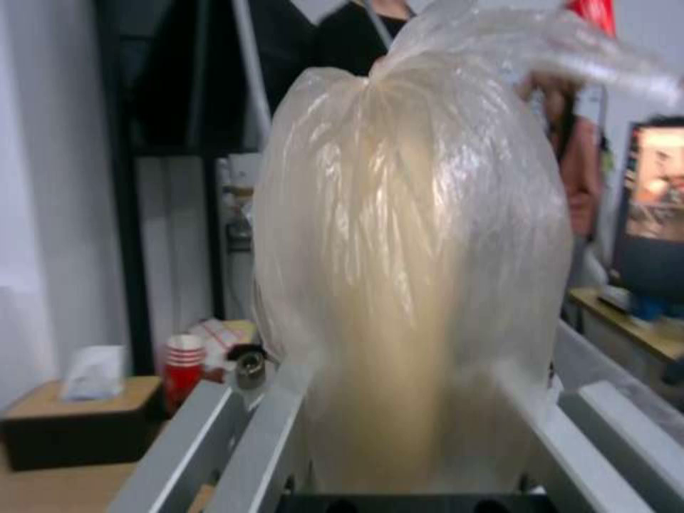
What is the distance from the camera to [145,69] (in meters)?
0.749

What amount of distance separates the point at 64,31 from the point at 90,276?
1.260ft

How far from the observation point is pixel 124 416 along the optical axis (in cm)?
58.5

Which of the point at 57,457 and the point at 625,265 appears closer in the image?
the point at 57,457

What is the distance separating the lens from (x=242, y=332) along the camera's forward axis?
50.09 inches

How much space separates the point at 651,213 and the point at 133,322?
137.2 cm

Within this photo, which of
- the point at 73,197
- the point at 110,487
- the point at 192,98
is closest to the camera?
the point at 110,487

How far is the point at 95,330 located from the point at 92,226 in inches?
7.04

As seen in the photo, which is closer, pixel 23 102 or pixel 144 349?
pixel 23 102

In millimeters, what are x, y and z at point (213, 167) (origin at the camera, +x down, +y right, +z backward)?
(-252, -478, -1270)

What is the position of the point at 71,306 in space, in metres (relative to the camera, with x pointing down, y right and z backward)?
(0.075, -0.571, -0.721)

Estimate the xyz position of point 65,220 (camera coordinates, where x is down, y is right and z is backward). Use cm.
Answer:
(-5.8, -57.0, -70.5)

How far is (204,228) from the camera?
1.297 meters

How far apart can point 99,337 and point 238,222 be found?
0.968 meters

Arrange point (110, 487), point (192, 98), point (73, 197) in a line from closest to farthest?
point (110, 487) < point (73, 197) < point (192, 98)

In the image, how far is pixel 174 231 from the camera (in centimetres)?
108.3

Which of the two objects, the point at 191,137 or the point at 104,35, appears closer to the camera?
the point at 104,35

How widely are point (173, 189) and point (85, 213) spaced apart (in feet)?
1.083

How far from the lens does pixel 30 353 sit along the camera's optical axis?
0.634 m

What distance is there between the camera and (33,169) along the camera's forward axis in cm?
63.3

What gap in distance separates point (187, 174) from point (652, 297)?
1.447m

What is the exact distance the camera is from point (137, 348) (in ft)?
2.710

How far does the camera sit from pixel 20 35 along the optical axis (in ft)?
2.010
